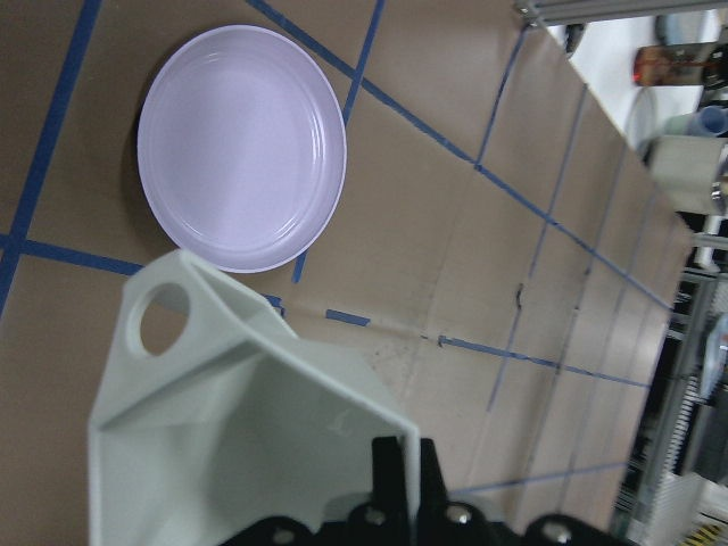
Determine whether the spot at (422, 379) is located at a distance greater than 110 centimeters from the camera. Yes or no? No.
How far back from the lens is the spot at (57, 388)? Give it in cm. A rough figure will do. Its depth is about 39 centimeters.
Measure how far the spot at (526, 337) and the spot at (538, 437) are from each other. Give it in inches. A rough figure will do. Around 11 inches, point to point.
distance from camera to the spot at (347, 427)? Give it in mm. It's roughly 193 millimeters from the lens.
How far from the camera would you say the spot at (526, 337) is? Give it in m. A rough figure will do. 0.92 meters from the camera.
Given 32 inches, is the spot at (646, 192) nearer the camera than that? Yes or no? No.
